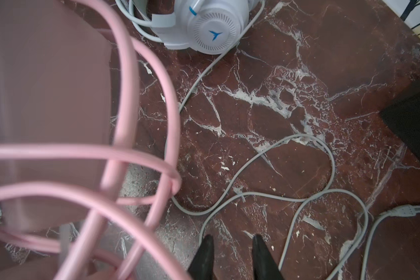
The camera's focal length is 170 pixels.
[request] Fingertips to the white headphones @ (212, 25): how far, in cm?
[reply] around 22.9 cm
